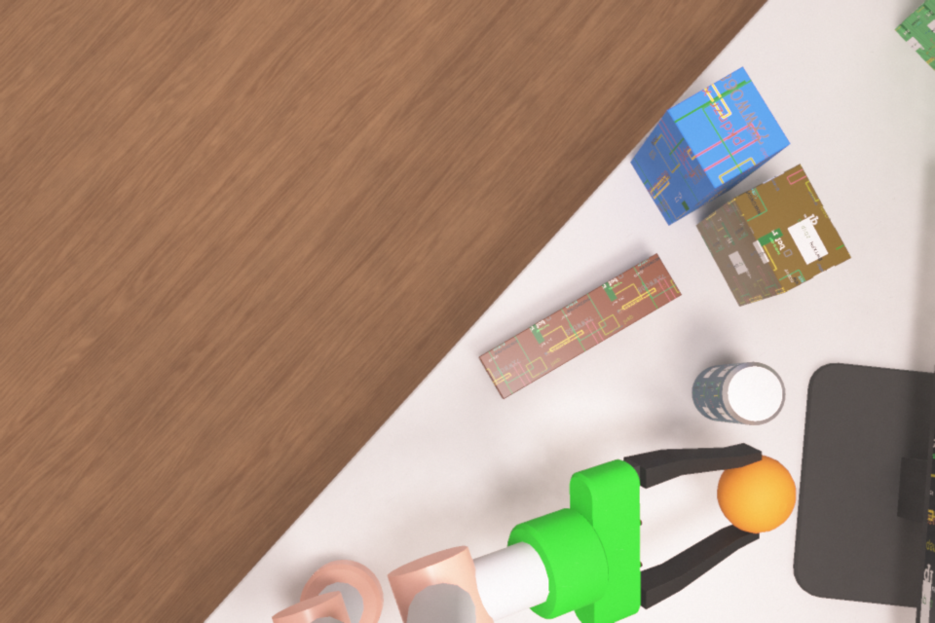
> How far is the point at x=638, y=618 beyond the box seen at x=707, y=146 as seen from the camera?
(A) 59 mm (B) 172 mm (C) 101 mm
(B) 172 mm
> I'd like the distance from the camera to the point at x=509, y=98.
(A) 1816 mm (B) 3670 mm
(A) 1816 mm
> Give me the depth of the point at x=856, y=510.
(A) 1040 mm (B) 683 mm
(A) 1040 mm
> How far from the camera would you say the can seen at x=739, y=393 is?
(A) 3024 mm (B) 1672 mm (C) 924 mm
(C) 924 mm
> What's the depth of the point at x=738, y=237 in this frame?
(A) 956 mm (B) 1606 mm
(A) 956 mm
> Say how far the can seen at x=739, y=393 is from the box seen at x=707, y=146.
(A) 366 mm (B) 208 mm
(B) 208 mm
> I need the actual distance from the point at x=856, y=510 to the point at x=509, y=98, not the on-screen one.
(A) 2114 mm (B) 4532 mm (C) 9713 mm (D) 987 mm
(D) 987 mm
